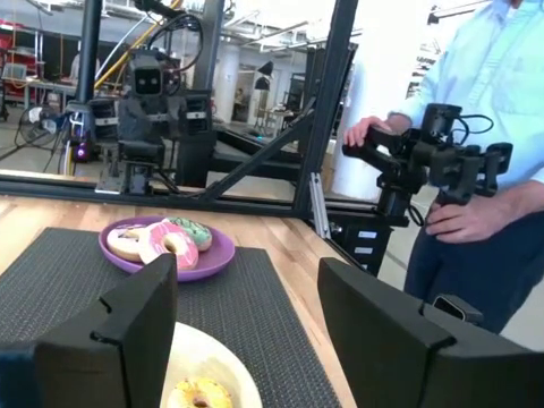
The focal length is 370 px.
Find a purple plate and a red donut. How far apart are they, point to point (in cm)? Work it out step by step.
Purple plate: at (214, 258), depth: about 47.3 cm
Red donut: at (164, 238), depth: about 46.5 cm
Difference across the image: about 6.8 cm
Depth difference = 47.3 - 46.5 = 0.8 cm
Total distance = sqrt(difference across the image^2 + depth difference^2) = sqrt(6.8^2 + 0.8^2) = 6.8 cm
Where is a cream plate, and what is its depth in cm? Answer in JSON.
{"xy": [200, 358], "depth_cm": 31.2}
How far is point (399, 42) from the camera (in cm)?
229.9
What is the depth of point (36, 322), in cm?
31.6
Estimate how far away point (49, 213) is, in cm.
50.2
